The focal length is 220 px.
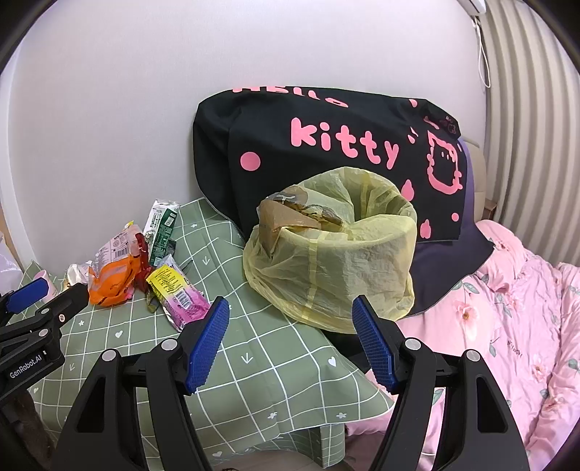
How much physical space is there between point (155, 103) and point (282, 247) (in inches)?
15.60

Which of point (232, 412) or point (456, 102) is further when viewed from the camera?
point (456, 102)

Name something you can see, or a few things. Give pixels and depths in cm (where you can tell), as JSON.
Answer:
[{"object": "pink floral quilt", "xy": [508, 312]}, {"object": "yellow-lined bin", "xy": [333, 246], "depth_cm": 22.3}]

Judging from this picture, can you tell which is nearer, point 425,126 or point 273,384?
point 273,384

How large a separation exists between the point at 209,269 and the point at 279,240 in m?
0.162

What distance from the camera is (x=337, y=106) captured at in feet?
1.369

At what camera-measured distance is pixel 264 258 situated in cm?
32.4

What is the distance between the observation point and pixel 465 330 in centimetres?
39.8

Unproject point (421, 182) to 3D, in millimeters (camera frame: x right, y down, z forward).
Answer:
(383, -181, 560)

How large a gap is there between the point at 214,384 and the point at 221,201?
1.060ft

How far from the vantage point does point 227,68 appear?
354 mm

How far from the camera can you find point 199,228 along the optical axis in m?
0.397

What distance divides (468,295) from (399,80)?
72.9 centimetres

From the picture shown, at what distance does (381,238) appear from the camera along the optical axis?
0.226 m

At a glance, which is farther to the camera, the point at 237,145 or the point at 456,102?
the point at 456,102

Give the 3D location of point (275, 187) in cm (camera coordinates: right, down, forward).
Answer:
(-2.8, -10.3, 39.9)

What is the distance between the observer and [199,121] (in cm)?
36.1

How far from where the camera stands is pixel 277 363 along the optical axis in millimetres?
231
